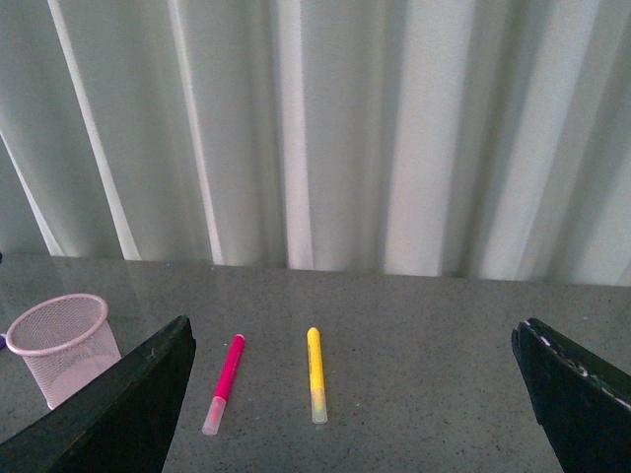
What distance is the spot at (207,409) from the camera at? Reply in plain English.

Seen from the camera, the spot at (207,409) lies at a depth of 0.413 metres.

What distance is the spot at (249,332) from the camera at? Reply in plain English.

Seen from the camera, the spot at (249,332) lies at a depth of 0.521 metres.

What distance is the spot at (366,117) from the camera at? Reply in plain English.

Seen from the camera, the spot at (366,117) lies at a depth of 0.557 metres.

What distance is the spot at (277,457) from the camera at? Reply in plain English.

Seen from the camera, the spot at (277,457) lies at a depth of 0.366 metres.

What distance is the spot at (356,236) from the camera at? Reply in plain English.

Seen from the camera, the spot at (356,236) lies at a depth of 0.651 metres.

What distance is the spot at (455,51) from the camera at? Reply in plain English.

Seen from the camera, the spot at (455,51) lies at a depth of 0.461 metres.

